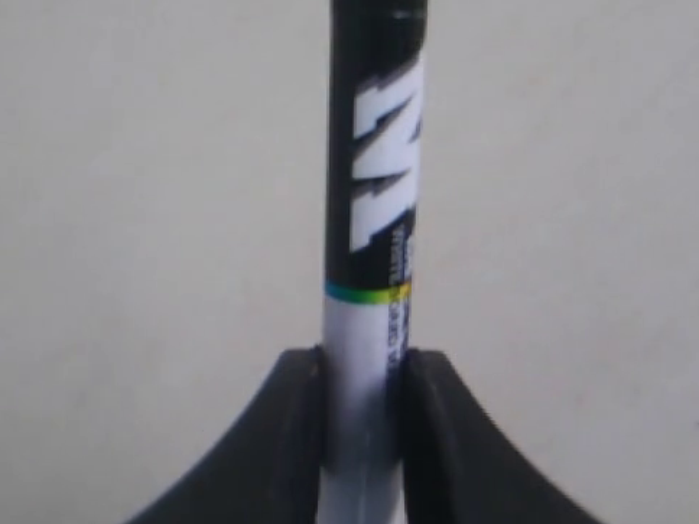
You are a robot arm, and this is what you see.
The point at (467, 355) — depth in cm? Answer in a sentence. The camera is 21.0 cm from the point at (467, 355).
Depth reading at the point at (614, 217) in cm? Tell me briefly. Around 19.7 cm.
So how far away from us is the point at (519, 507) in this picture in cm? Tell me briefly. Close to 7.5 cm.
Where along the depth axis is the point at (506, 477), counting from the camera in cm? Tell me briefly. Roughly 8.1 cm from the viewpoint.
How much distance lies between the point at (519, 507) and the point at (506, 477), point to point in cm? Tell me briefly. 0.6 cm
